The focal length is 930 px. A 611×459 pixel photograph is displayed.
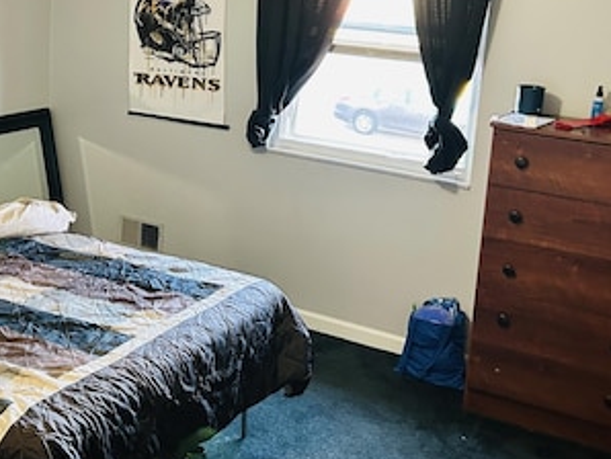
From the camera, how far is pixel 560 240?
345 cm

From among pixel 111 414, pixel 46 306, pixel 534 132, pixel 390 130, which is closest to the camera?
pixel 111 414

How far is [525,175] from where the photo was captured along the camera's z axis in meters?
3.44

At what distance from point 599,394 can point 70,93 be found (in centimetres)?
276

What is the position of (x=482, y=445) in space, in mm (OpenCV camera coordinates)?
(615, 756, 3526)

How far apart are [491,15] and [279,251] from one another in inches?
55.4

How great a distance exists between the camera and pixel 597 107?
3.56 meters

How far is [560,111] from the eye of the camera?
3.68m

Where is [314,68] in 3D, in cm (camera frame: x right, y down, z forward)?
(4, -69, 400)

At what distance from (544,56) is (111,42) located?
201cm

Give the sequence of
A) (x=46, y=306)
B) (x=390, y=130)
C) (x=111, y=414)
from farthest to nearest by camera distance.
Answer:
(x=390, y=130), (x=46, y=306), (x=111, y=414)

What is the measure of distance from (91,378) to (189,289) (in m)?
0.71

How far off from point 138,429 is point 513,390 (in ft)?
5.49

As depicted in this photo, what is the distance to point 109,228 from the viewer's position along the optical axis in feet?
15.4

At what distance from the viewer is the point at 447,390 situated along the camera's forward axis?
3912 mm

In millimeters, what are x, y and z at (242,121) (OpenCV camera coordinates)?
(-285, -491, 4251)

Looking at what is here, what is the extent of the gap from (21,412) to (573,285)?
204cm

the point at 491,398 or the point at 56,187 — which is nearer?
the point at 491,398

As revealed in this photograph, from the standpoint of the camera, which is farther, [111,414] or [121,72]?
[121,72]

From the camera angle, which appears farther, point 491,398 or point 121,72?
point 121,72

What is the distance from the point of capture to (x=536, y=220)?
3463 mm

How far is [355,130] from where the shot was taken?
4.14 m

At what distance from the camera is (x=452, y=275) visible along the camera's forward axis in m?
4.02
